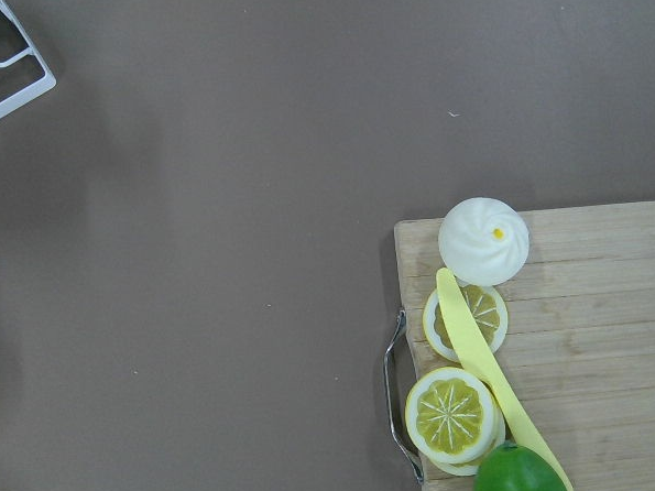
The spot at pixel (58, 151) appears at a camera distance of 37.4cm.
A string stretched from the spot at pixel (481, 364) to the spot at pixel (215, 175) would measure 23.0cm.
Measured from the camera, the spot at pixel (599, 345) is 35.8cm away.
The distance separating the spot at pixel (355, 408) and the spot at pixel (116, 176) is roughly 24.0cm.
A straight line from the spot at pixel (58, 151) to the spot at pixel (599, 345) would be 41.1cm long.
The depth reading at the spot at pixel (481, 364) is 34.1cm.
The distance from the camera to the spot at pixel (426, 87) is 39.7cm.
